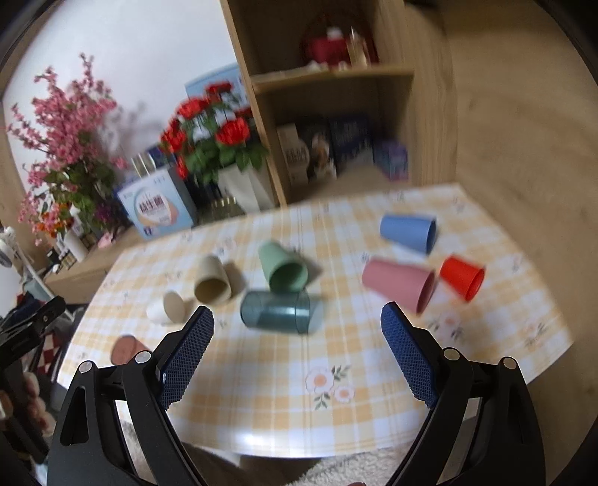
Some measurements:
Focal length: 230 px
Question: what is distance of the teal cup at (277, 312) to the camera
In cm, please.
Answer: 31.3 cm

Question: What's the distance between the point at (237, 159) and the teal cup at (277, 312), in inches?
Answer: 15.0 in

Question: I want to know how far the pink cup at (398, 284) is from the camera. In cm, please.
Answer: 30.3 cm

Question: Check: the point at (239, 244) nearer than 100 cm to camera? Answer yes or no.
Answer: yes

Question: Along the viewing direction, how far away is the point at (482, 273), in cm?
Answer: 28.5 cm

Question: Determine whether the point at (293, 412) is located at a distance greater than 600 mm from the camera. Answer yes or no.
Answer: no

